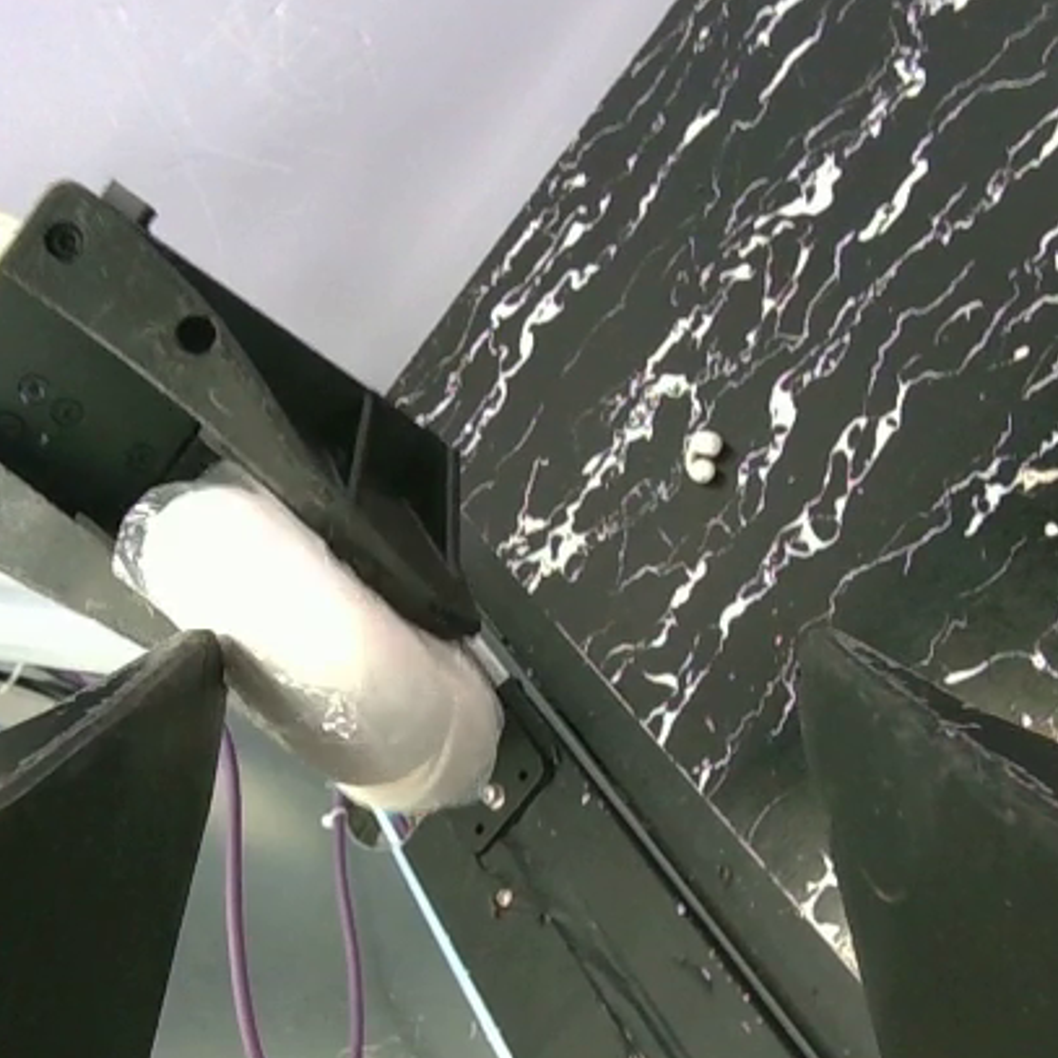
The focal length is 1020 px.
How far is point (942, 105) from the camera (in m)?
0.554
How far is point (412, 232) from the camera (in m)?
0.794
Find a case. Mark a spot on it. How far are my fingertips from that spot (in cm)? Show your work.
Where the fingertips would meet: pixel (510, 648), depth: about 14.9 cm
Case: pixel (318, 622), depth: about 15.3 cm
Forward = object depth - fingertip depth = 15.3 - 14.9 = 0.4 cm
Right of the fingertips: about -2.9 cm
Down from the fingertips: about -0.3 cm
Straight-line distance = sqrt(forward^2 + right^2 + down^2) = sqrt(0.4^2 + (-2.9)^2 + (-0.3)^2) = 2.9 cm
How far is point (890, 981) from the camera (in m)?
0.113
